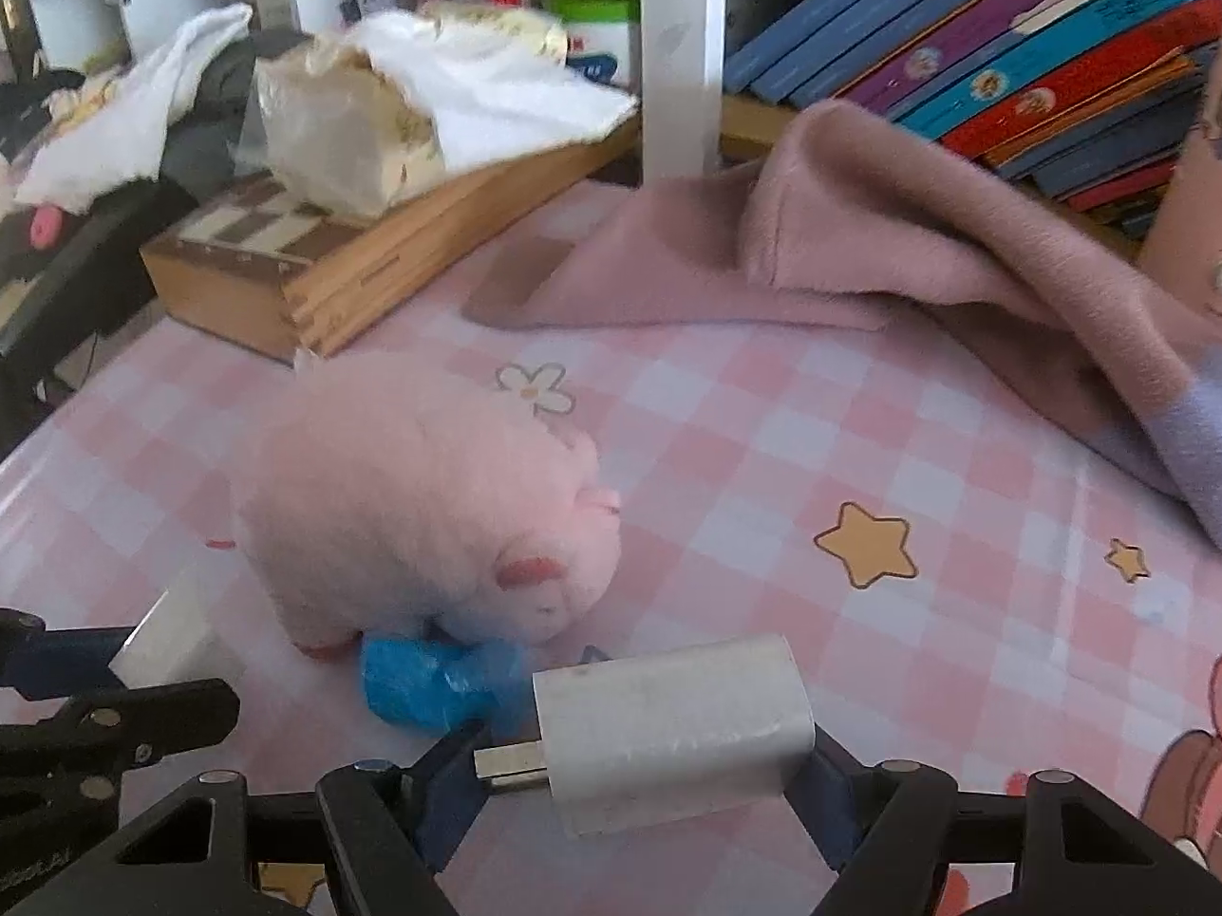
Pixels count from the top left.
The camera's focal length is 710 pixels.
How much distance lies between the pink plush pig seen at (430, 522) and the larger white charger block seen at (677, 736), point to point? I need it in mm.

81 millimeters

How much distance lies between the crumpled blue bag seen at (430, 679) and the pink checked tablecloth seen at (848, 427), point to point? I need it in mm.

176 millimeters

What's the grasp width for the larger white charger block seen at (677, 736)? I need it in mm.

29 millimeters

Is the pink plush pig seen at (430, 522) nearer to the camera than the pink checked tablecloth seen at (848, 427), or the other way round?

the pink plush pig

